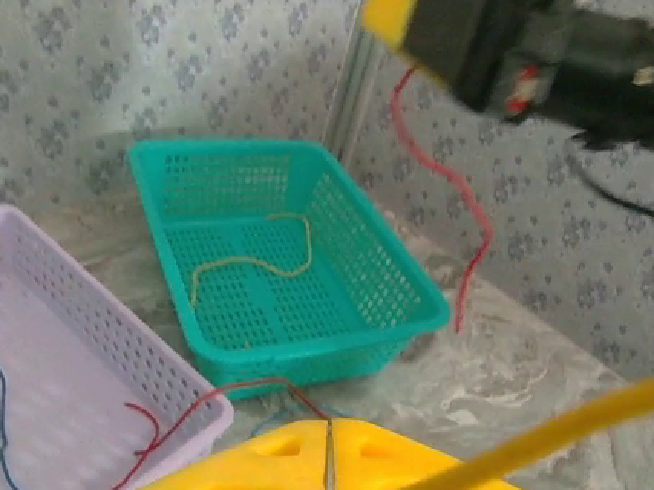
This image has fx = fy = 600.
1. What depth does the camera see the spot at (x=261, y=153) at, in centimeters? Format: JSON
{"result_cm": 77.7}
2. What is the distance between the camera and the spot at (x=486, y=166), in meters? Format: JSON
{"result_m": 0.876}
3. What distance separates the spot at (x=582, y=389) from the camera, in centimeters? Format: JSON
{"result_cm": 70.9}
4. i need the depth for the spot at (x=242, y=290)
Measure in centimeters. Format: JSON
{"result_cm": 69.6}
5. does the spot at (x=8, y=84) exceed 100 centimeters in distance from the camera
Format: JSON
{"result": false}
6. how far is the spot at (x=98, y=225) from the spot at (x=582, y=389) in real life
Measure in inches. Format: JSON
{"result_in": 24.0}
